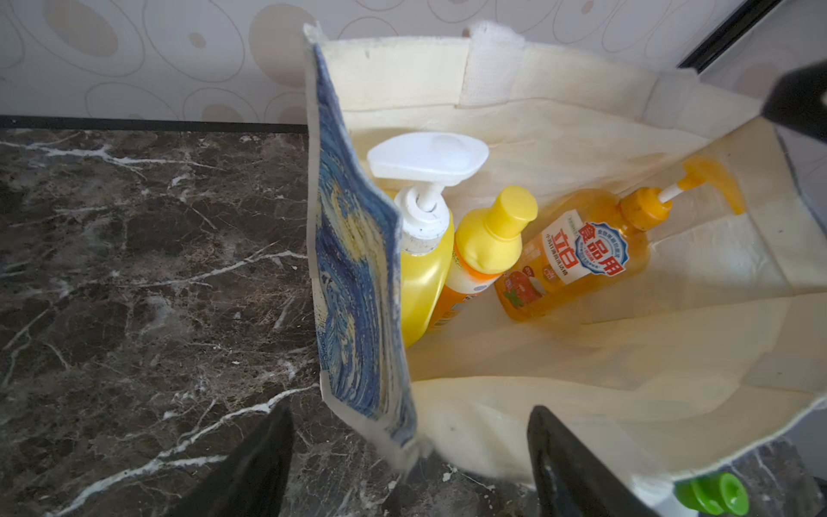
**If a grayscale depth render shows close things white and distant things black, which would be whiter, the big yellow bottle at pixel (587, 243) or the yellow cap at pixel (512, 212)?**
the yellow cap

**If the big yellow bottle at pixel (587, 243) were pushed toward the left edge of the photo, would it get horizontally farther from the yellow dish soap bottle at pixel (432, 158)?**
no

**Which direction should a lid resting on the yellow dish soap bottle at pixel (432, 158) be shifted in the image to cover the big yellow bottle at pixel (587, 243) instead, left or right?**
right

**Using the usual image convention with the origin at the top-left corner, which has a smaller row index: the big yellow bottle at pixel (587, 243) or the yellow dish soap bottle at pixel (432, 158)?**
the yellow dish soap bottle

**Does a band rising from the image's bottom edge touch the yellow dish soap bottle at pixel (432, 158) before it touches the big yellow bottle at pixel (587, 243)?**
no

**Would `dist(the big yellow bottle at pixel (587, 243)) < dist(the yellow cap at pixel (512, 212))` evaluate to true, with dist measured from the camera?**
no

